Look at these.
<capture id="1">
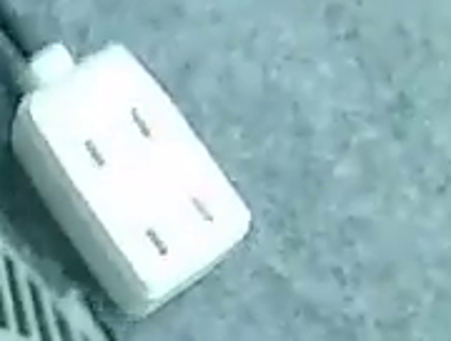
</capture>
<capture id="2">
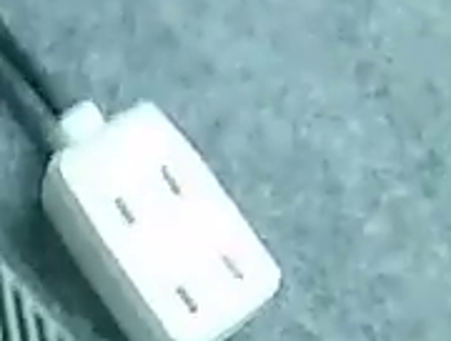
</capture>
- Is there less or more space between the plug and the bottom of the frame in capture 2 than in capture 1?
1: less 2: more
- 1
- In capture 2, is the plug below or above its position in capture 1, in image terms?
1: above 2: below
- 2
